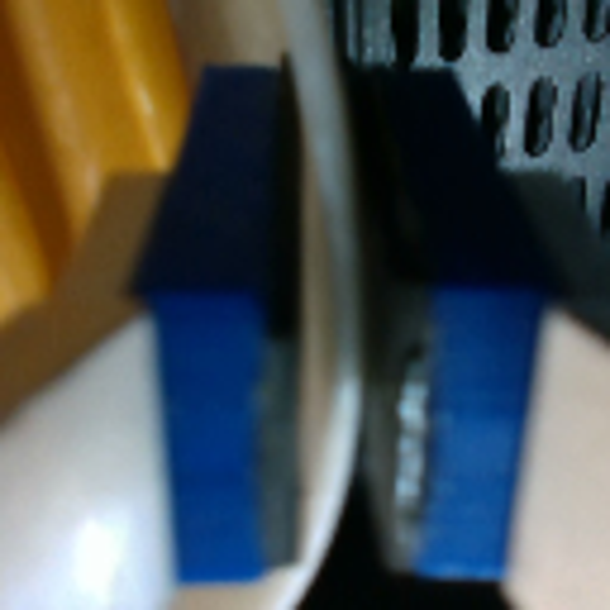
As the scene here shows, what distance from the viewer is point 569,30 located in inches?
9.60

